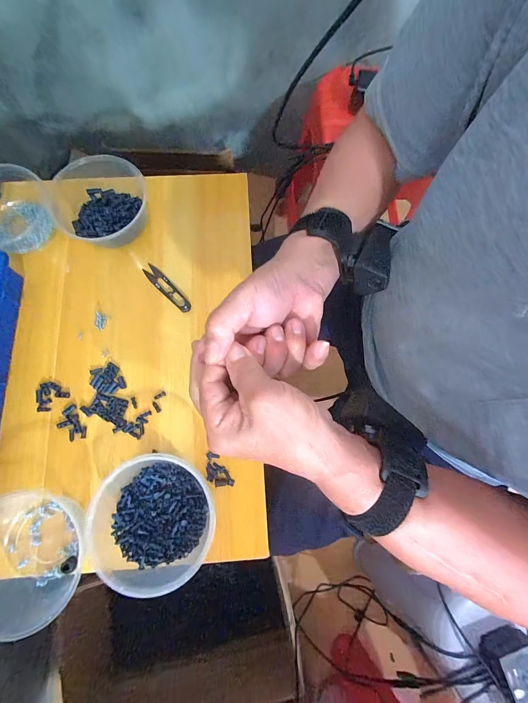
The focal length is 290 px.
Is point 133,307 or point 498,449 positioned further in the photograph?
point 133,307

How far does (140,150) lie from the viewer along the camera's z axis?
81.8 cm

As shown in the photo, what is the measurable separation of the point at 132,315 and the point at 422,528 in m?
0.423

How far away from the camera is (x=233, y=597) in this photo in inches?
32.67

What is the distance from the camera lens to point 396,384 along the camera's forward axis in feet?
1.006

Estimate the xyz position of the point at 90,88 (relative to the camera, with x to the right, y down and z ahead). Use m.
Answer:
(-0.410, -0.622, 0.674)

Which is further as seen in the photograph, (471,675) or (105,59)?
(105,59)

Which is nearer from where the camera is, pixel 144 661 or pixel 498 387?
pixel 498 387

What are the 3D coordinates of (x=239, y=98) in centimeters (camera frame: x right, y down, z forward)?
(-6.5, -67.8, 76.4)

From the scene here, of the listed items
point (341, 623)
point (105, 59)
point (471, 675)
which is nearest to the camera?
point (471, 675)

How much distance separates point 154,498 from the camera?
364 millimetres

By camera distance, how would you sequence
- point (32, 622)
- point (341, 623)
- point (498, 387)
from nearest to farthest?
point (498, 387) < point (32, 622) < point (341, 623)

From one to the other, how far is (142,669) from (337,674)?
49.6cm

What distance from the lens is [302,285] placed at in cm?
24.5

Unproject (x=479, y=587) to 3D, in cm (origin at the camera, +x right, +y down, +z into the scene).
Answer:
(14.7, 16.1, 19.4)

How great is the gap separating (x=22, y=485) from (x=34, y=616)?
150mm

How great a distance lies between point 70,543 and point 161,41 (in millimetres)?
893

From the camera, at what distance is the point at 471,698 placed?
1.679 ft

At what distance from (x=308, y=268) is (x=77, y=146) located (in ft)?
2.842

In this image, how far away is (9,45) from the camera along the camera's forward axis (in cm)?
54.7

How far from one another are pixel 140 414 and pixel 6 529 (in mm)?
194

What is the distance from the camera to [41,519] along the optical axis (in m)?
0.366

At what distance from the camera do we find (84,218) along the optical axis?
41.9 cm
